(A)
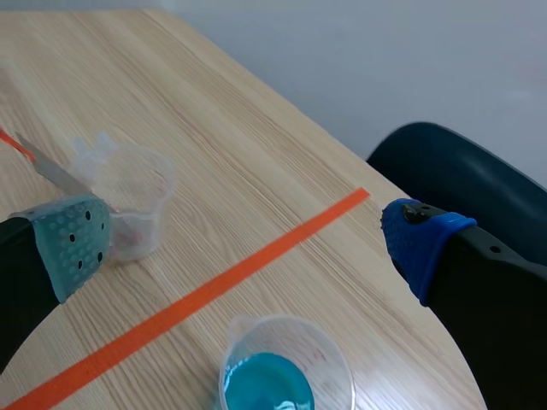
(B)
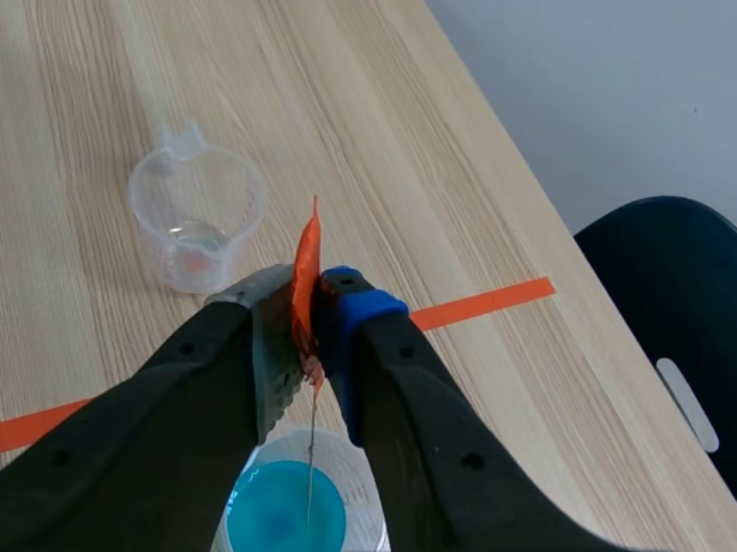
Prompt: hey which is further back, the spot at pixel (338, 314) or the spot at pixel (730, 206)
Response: the spot at pixel (730, 206)

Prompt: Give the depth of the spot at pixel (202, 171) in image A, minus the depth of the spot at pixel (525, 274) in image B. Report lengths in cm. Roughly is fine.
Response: -10 cm

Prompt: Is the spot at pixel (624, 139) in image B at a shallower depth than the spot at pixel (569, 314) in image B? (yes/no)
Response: no

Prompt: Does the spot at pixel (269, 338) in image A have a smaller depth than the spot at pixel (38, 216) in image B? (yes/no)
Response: yes

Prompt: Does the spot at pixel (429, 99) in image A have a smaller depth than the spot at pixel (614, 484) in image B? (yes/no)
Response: no

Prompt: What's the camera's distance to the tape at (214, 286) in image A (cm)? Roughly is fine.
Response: ~35 cm

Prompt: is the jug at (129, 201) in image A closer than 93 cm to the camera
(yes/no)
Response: yes

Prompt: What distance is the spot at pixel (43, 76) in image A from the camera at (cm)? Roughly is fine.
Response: ~50 cm

